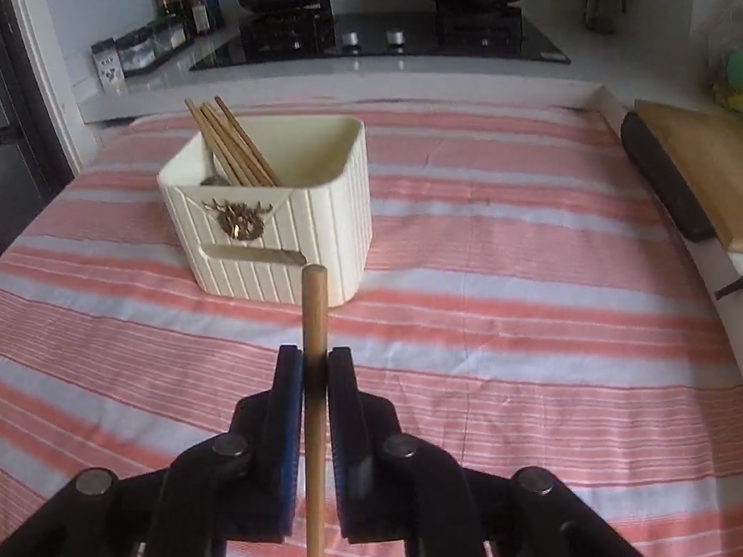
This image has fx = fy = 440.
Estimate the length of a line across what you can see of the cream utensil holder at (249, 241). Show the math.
Real size ≈ 17.9 cm
Opposite edges: (263, 117), (266, 301)
Apparent size = sqrt((266 - 263)^2 + (301 - 117)^2) = 184 px
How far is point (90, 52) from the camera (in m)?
0.856
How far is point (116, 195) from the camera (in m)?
0.591
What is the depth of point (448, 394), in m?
0.302
